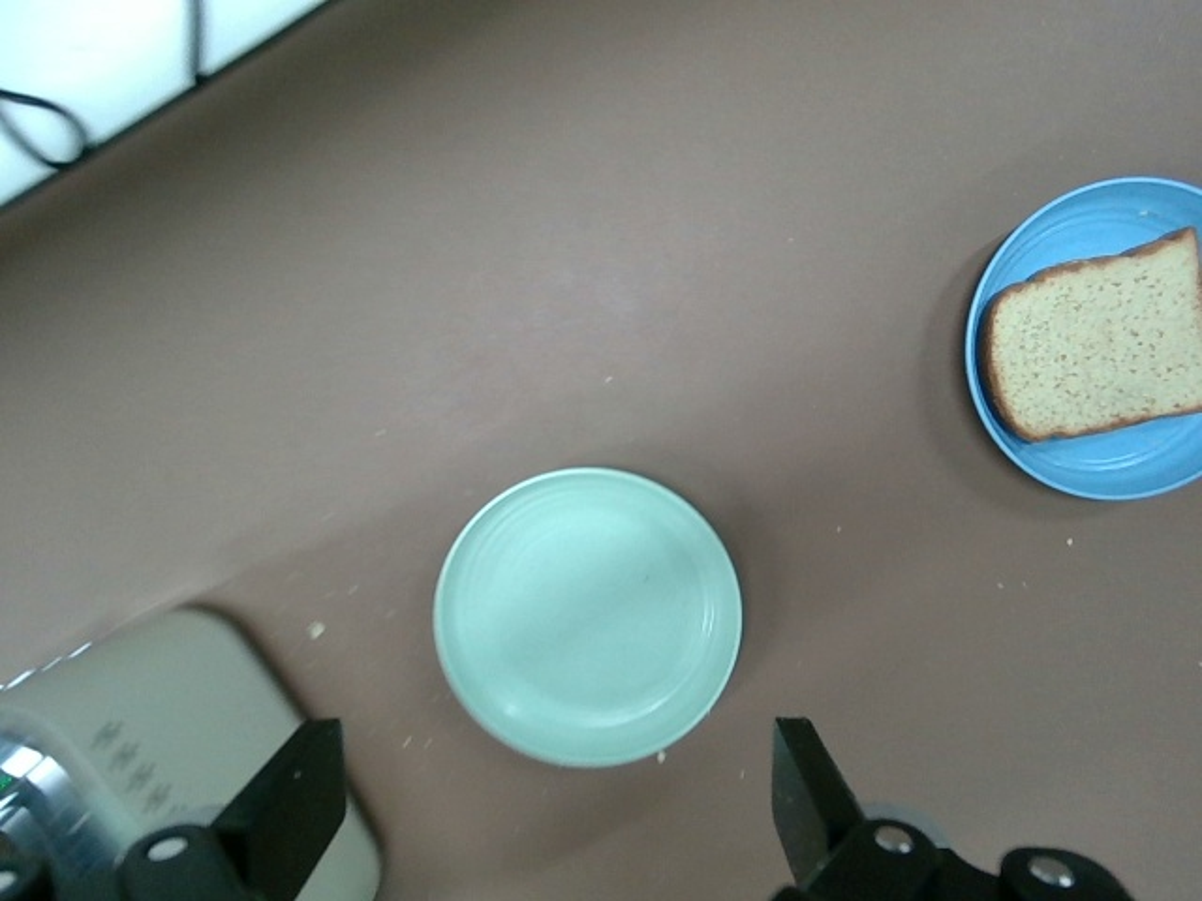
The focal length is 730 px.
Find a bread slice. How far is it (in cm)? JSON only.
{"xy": [1092, 346], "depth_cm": 44.2}
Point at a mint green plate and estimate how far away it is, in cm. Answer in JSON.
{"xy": [590, 610], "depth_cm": 48.6}
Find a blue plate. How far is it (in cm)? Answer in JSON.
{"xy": [1109, 216], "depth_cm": 45.2}
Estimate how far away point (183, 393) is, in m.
0.483
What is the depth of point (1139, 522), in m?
0.479
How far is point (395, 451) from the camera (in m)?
0.485
